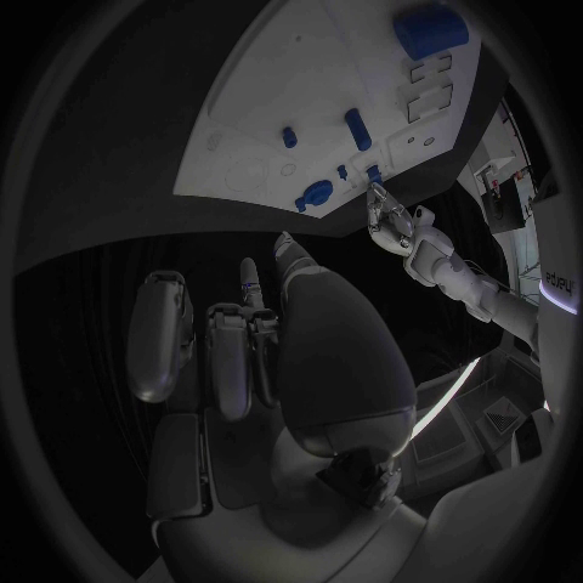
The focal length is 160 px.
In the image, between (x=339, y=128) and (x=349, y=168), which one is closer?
(x=339, y=128)

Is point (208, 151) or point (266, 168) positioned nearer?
point (208, 151)

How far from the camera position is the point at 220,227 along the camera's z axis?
0.321m

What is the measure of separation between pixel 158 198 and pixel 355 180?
0.356m

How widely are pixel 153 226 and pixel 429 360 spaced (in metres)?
1.480

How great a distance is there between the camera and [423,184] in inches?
14.76

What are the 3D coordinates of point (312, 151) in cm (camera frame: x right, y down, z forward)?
(3.2, -14.1, 17.6)

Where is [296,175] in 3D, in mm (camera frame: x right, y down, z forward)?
(16, -150, 240)

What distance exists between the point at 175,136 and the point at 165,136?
0.033 feet

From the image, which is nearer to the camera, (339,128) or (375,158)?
(339,128)

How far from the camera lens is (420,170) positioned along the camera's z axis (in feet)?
0.963

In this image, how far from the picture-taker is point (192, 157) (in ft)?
0.454

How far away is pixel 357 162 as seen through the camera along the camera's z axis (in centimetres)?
22.8

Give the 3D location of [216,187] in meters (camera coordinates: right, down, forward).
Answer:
(-0.100, -0.117, 0.201)

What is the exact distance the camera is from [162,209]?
0.625 feet

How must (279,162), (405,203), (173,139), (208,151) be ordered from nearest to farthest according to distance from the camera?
(173,139) → (208,151) → (279,162) → (405,203)

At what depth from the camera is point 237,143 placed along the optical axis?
0.148 meters

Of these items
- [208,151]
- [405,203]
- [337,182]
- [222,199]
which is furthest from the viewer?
[405,203]

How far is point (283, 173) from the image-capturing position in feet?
0.734

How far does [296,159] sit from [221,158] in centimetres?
9.4

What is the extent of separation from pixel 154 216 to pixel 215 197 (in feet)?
0.338

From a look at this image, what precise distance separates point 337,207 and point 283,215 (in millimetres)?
157

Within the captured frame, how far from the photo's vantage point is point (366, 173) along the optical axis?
263mm
